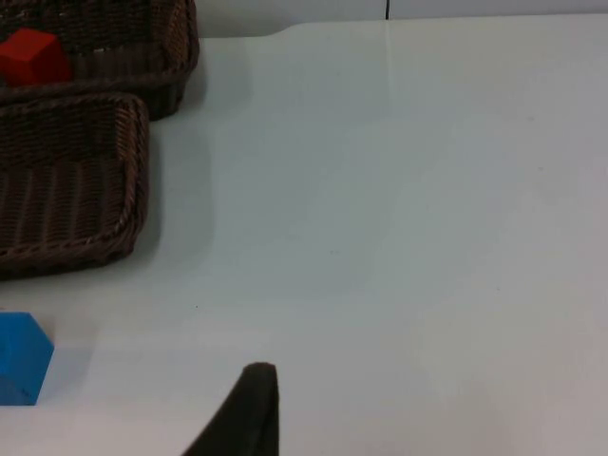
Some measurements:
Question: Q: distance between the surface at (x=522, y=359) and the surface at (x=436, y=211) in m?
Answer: 0.153

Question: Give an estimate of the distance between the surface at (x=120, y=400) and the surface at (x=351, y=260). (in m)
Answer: 0.209

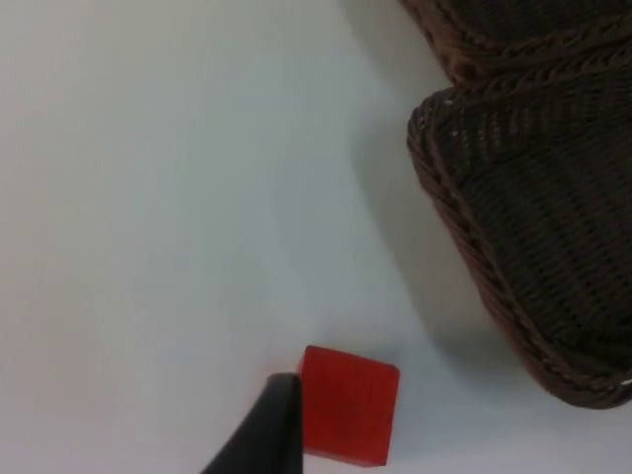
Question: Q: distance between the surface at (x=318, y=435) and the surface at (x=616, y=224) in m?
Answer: 0.243

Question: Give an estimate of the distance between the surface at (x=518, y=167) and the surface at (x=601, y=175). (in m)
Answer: 0.058

